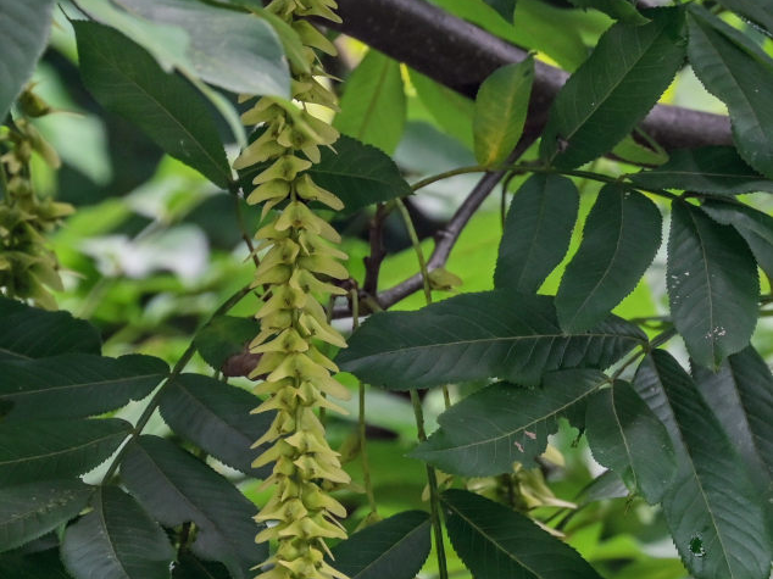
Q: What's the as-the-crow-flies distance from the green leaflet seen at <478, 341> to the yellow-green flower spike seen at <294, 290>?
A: distance from the green leaflet seen at <478, 341> to the yellow-green flower spike seen at <294, 290> is roughly 0.085 metres
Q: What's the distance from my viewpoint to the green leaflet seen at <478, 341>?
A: From the lens, the green leaflet seen at <478, 341> is about 0.659 metres away.
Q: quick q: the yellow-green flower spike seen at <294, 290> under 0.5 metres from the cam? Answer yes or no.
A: no
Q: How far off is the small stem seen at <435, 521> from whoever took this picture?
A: The small stem seen at <435, 521> lies at roughly 0.673 metres from the camera.
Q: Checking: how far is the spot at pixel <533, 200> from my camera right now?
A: From where the picture was taken, the spot at pixel <533, 200> is about 0.692 metres away.
